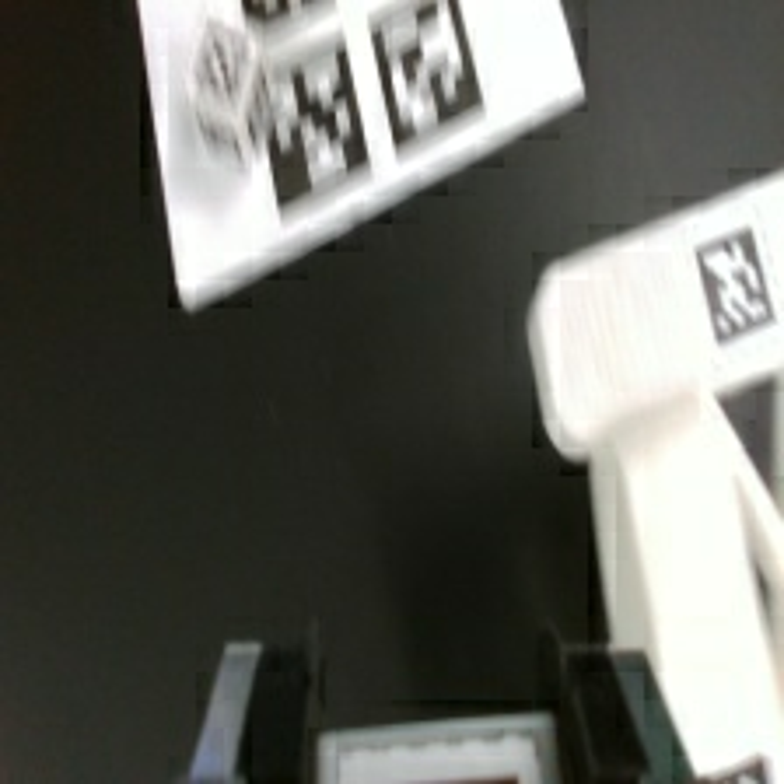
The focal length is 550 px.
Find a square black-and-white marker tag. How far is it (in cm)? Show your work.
Position in the image: (281, 127)
Edges: (159, 155), (582, 97)
Apparent size = sqrt((582 - 159)**2 + (155 - 97)**2) = 427 px
True size ~ 21.5 cm
Depth = focal length * true size / apparent size = 550 * 21.5 / 427 = 27.7 cm
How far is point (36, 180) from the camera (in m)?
0.28
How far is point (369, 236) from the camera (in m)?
0.27
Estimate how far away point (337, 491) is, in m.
0.25
